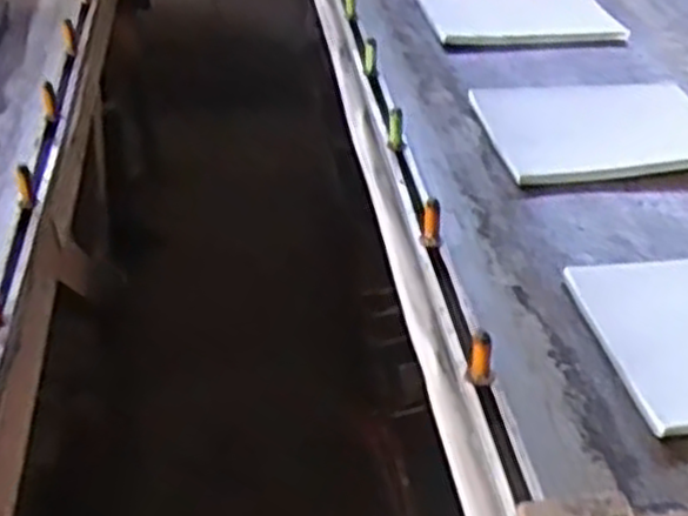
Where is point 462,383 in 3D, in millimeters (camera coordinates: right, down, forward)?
(90, 96, 681)

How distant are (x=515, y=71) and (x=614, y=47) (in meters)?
0.186

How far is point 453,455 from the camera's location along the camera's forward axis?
0.669 metres

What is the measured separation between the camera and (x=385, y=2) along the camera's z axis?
1.435m

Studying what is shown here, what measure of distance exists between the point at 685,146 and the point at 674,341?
0.386 m

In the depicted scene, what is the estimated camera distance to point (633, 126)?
110.0 centimetres

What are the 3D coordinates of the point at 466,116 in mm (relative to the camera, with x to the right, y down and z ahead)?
(152, -172, 1130)

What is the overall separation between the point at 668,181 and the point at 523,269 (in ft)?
0.834

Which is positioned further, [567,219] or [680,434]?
[567,219]

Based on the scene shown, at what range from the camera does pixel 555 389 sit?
2.327 ft

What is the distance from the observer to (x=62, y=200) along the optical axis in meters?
1.175

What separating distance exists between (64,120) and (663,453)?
2.890 feet

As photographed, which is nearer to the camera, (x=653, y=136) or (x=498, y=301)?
(x=498, y=301)

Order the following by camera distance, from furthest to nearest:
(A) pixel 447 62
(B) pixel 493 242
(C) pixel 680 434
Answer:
(A) pixel 447 62 > (B) pixel 493 242 > (C) pixel 680 434

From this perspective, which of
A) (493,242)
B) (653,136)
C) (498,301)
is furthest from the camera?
(653,136)

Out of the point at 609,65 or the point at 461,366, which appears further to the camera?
the point at 609,65

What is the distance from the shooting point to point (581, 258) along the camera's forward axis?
0.873 m

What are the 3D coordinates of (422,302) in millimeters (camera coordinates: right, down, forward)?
(71, 40, 813)

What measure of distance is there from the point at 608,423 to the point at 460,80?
0.641 m

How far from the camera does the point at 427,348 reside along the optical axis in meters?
0.760

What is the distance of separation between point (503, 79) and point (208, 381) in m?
1.044

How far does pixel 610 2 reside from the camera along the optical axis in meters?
1.489

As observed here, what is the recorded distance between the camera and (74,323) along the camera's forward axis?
1260 millimetres
